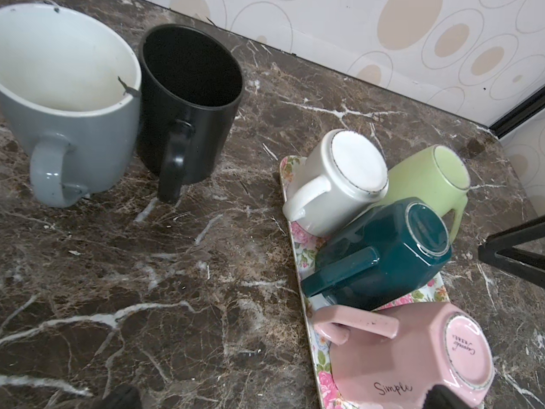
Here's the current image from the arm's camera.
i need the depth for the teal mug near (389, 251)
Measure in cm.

23

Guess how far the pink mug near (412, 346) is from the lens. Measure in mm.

203

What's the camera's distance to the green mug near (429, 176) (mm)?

305

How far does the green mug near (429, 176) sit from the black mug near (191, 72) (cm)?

25

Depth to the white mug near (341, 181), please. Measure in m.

0.27

